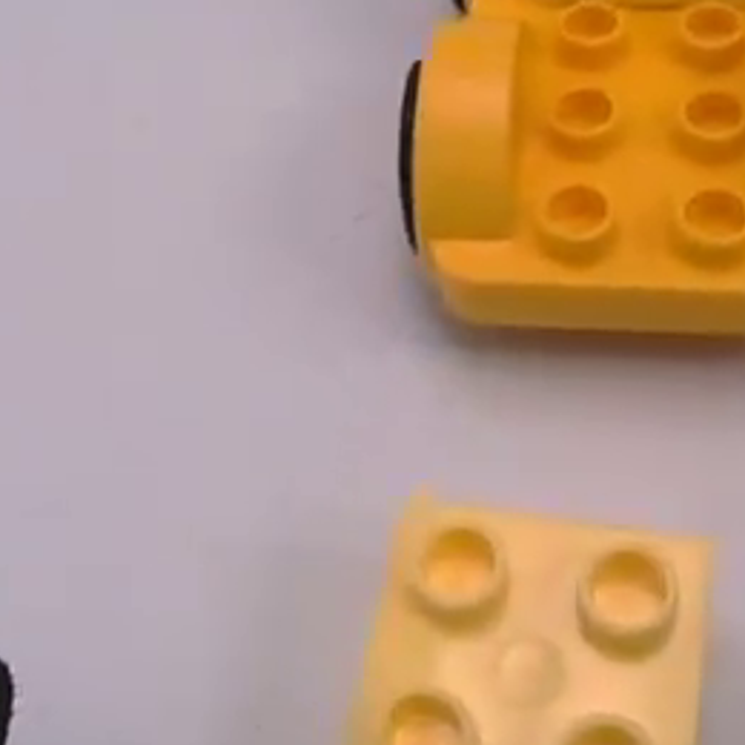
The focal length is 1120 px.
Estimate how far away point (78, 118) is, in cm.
18.1
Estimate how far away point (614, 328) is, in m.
0.137
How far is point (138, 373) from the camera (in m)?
0.152
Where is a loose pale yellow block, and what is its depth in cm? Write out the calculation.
Location: (522, 732)
Edges: (354, 713), (697, 736)
Apparent size = √((697 - 354)² + (736 - 713)²) = 344 px
Real size ≈ 3.2 cm
Depth = focal length · real size / apparent size = 1120 · 3.2 / 344 = 10.4 cm
